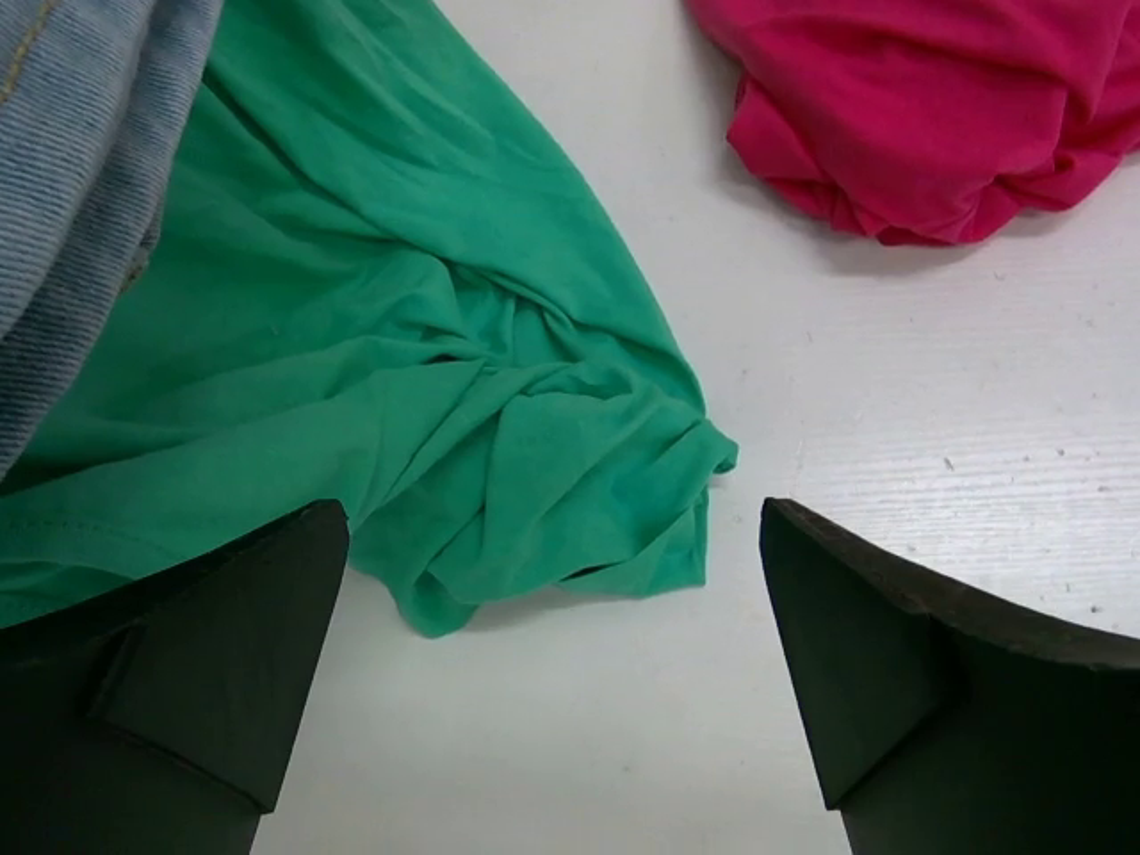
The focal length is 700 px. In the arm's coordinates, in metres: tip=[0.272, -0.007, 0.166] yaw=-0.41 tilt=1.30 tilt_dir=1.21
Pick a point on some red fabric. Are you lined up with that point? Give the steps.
Red fabric: pixel (903, 120)
Spot straight below the gripper: (631, 622)
Gap right in the picture ≈ 0.128 m
Gap up in the picture ≈ 0.190 m
Picture right, in the arm's axes = (cos(yaw), sin(yaw)) = (cos(-0.41), sin(-0.41)) = (0.917, -0.399)
Picture up, in the arm's axes = (-sin(yaw), cos(yaw)) = (0.399, 0.917)
Move = gap right × picture right + gap up × picture up = 0.128 × (0.917, -0.399) + 0.190 × (0.399, 0.917) = (0.193, 0.123) m
New position = tip + move = (0.272, -0.007) + (0.193, 0.123) = (0.465, 0.116) m
Length of the move = √(0.193² + 0.123²) = 0.229 m
Lined up (within 0.02 m)? 0.229 ≥ 0.02, so no
